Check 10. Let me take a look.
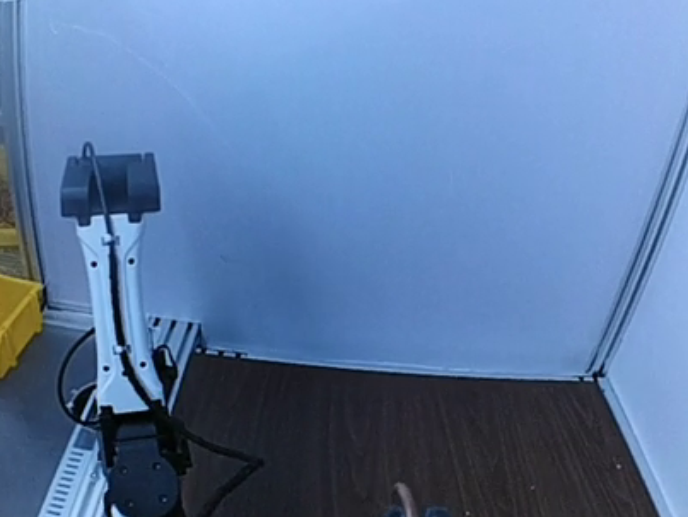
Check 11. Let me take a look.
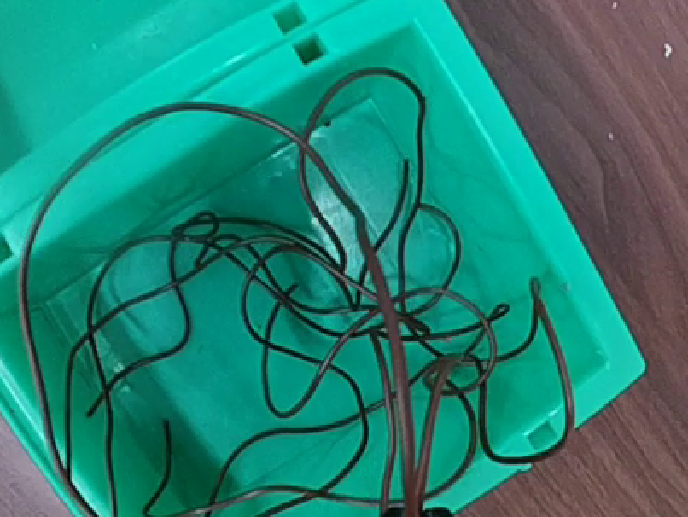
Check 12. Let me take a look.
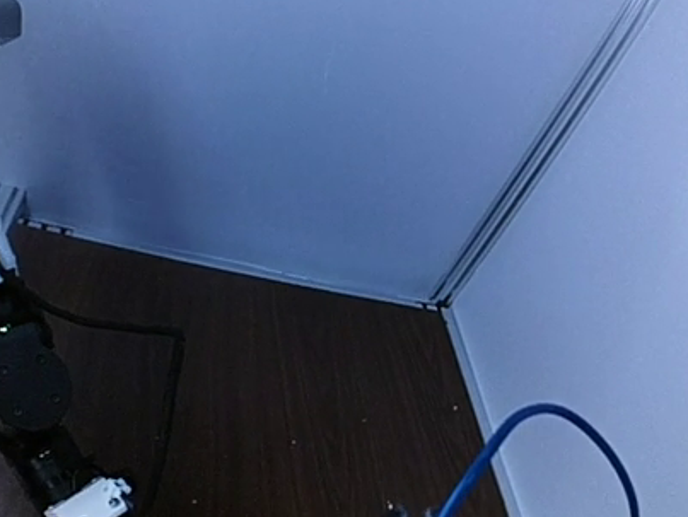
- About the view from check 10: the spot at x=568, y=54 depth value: 717mm
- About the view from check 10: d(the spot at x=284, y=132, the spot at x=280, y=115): 25mm
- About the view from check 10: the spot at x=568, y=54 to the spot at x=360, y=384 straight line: 583mm
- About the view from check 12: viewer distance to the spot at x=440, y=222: 934mm
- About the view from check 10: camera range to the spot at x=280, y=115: 772mm
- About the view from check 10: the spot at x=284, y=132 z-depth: 786mm
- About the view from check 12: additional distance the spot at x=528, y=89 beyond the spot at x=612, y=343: 115mm
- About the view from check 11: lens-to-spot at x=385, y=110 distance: 200mm
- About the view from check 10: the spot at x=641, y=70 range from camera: 723mm
